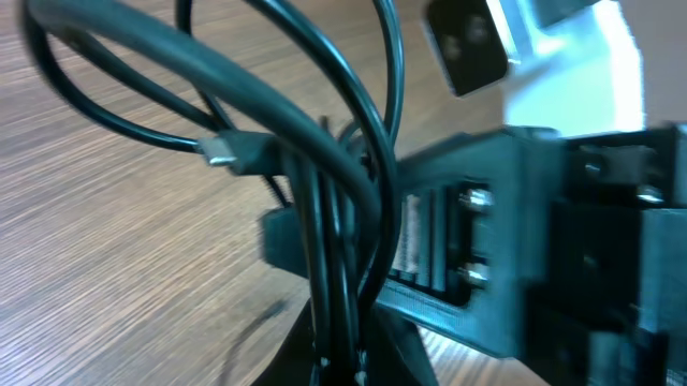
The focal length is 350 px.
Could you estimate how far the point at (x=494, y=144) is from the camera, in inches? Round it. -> ~4 inches
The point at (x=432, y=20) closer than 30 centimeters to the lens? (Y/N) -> Y
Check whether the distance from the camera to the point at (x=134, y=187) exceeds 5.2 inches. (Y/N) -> Y
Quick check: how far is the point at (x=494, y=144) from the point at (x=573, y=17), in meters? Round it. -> ~0.05 meters
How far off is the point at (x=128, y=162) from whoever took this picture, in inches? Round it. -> ~11 inches
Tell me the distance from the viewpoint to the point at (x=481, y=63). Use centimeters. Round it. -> ~12 centimeters
